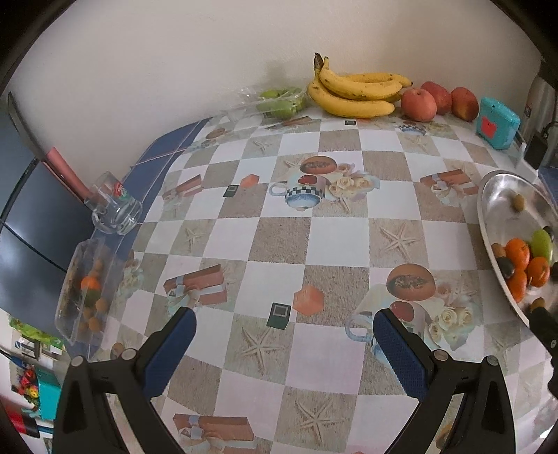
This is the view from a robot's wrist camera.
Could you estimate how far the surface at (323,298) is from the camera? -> 19.7cm from the camera.
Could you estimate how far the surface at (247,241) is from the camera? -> 25.6cm from the camera.
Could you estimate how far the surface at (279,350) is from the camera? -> 18.3cm from the camera.
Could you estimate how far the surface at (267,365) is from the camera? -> 17.8cm from the camera.
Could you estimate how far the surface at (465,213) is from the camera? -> 19.3cm from the camera.
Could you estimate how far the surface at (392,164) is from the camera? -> 25.6cm from the camera.
